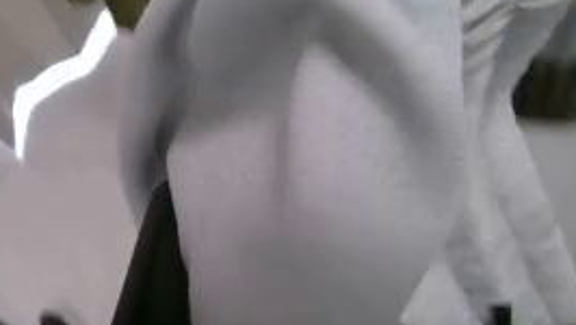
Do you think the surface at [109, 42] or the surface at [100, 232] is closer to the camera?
surface at [100, 232]
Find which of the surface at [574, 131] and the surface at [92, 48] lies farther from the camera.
surface at [92, 48]
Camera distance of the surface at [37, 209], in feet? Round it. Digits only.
4
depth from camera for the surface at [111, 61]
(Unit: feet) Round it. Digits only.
5
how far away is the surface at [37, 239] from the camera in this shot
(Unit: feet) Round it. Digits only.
4
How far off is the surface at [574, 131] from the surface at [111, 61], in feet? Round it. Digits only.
3
